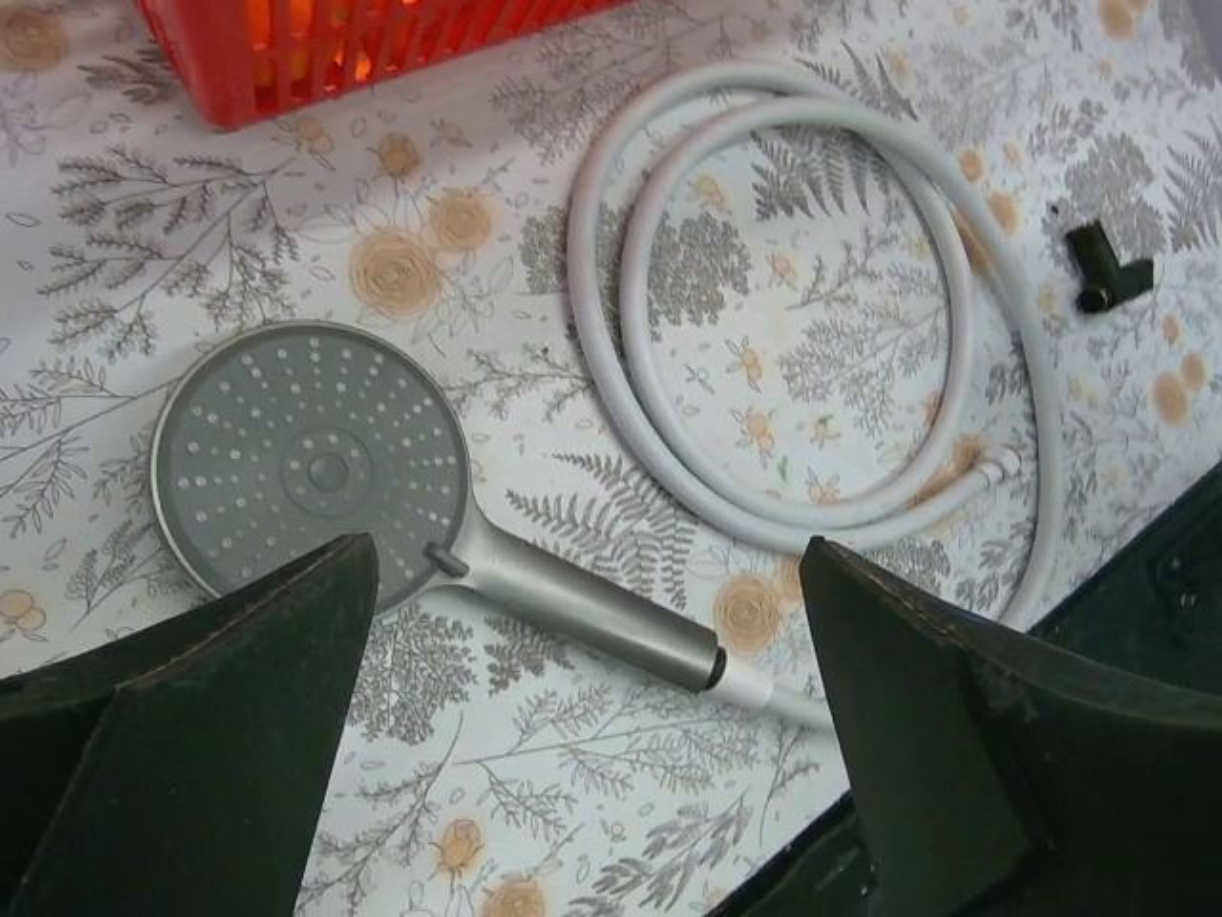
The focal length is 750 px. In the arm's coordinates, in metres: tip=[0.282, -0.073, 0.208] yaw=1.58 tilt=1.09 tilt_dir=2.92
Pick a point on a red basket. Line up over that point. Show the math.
Red basket: at (252, 58)
Spot straight below the gripper: (427, 571)
Error right in the picture ~ -0.076 m
Error up in the picture ~ 0.174 m
Picture right, in the arm's axes = (cos(yaw), sin(yaw)) = (cos(1.58), sin(1.58)) = (-0.009, 1.000)
Picture up, in the arm's axes = (-sin(yaw), cos(yaw)) = (-1.000, -0.009)
Move = error right * picture right + error up * picture up = -0.076 * (-0.009, 1.000) + 0.174 * (-1.000, -0.009) = (-0.173, -0.078) m
Goal = tip + move = (0.282, -0.073) + (-0.173, -0.078) = (0.109, -0.151) m
Length of the move = sqrt((-0.173)**2 + (-0.078)**2) = 0.190 m
Lined up already (within 0.02 m)? 0.190 >= 0.02, so no
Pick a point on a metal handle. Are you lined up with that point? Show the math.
Metal handle: at (548, 593)
Spot straight below the gripper: (427, 571)
Error right in the picture ~ 0.052 m
Error up in the picture ~ -0.007 m
Picture right, in the arm's axes = (cos(yaw), sin(yaw)) = (cos(1.58), sin(1.58)) = (-0.009, 1.000)
Picture up, in the arm's axes = (-sin(yaw), cos(yaw)) = (-1.000, -0.009)
Move = error right * picture right + error up * picture up = 0.052 * (-0.009, 1.000) + (-0.007) * (-1.000, -0.009) = (0.007, 0.052) m
Goal = tip + move = (0.282, -0.073) + (0.007, 0.052) = (0.289, -0.021) m
Length of the move = sqrt(0.007**2 + 0.052**2) = 0.052 m
Lined up (within 0.02 m)? 0.052 >= 0.02, so no
